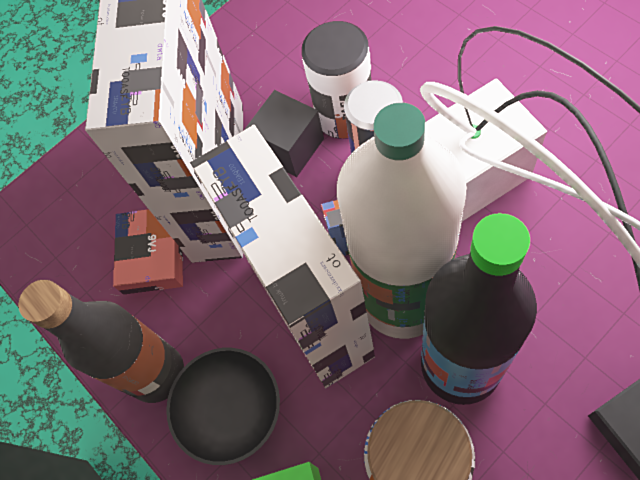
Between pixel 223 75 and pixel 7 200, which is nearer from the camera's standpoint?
pixel 223 75

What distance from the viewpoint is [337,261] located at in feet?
1.510

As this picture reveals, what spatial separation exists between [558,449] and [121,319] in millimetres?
395

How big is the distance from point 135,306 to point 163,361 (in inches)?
4.41

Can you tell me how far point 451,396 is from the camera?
599mm

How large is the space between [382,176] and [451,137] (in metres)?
0.241

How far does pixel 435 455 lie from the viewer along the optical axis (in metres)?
0.500

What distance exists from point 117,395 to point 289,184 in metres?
0.319

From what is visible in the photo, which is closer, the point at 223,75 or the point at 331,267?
the point at 331,267

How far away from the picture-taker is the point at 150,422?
653 millimetres

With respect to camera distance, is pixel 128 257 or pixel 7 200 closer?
pixel 128 257

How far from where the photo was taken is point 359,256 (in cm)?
49.7

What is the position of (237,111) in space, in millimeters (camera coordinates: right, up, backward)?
(-92, 143, -749)

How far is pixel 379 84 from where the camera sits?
614mm

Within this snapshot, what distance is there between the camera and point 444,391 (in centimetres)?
59.4

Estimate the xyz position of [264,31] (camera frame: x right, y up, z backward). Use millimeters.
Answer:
(-68, 256, -827)

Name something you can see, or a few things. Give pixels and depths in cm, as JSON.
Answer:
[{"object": "bowl", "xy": [223, 406], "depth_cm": 64.6}, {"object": "box", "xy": [289, 253], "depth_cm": 46.7}]

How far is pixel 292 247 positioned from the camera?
468mm
